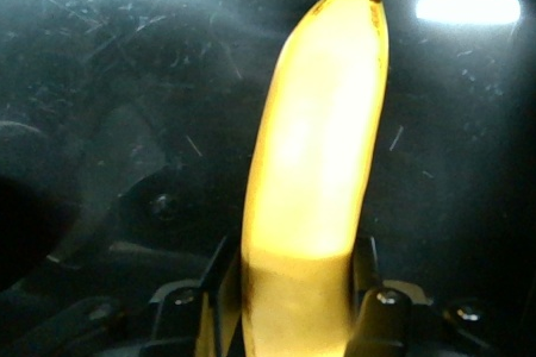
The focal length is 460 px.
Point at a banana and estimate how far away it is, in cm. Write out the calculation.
Location: (313, 152)
Edge pixels: (249, 176), (363, 192)
Span in pixels = √((363 - 249)² + (192 - 176)²) = 115 px
Actual span ≈ 3.2 cm
Depth = focal length × actual span / span in pixels = 460 × 3.2 / 115 = 12.8 cm
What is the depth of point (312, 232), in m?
0.125
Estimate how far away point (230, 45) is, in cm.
16.4
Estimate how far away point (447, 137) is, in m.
0.173
